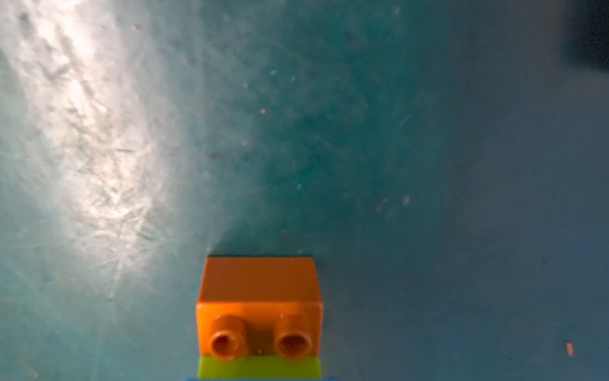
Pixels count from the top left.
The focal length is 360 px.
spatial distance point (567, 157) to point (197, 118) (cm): 9
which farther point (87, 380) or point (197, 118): point (87, 380)
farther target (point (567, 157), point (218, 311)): point (567, 157)
